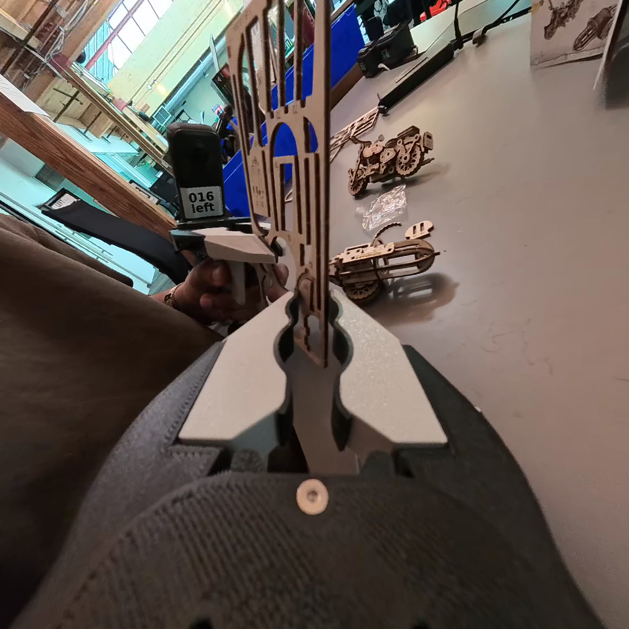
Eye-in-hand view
Say how much deeper the surface at (442, 242) sits than the surface at (454, 392). Roughly is fine. ~17 cm
The surface at (610, 76) vs the surface at (570, 405), which is nearer the lens? the surface at (570, 405)
From this vantage point, how far off is the surface at (270, 233)? Roughly is fine. ~16 cm
Could you work out the distance between the surface at (570, 405) and the surface at (528, 330)? Roughly is fine. ~5 cm
Estimate the distance that separates the surface at (610, 76) and the surface at (442, 242). Roughly is fine. ~19 cm
How much distance separates the camera from the surface at (528, 330)? Roughly is fine. ~16 cm
